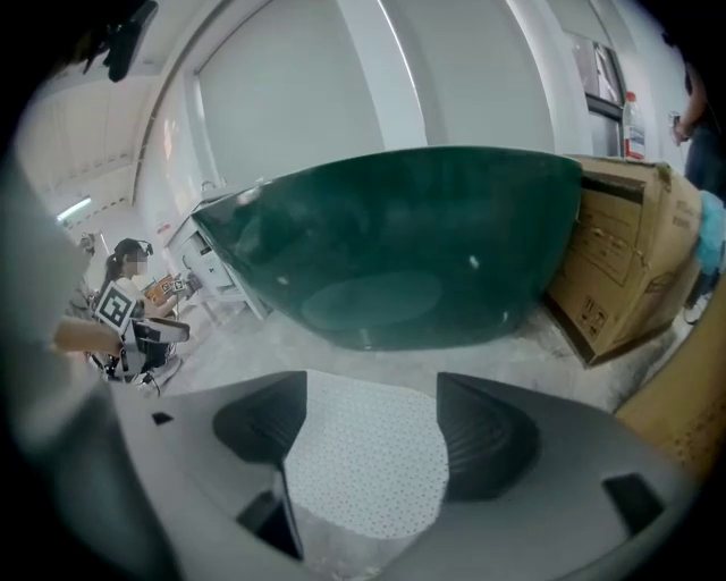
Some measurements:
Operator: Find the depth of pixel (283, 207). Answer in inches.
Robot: It's roughly 11.0 in from the lens.
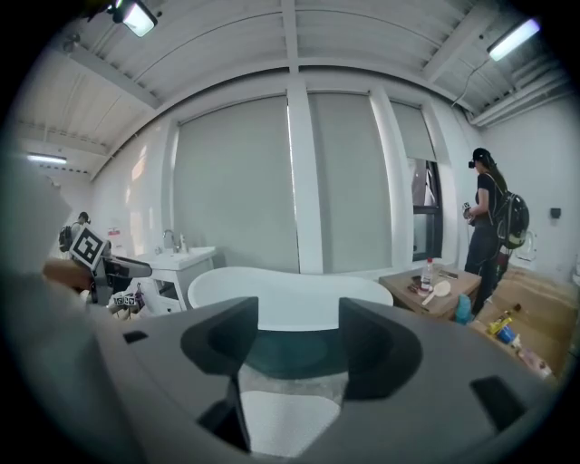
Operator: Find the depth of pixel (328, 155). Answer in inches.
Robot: It's roughly 50.7 in from the lens.
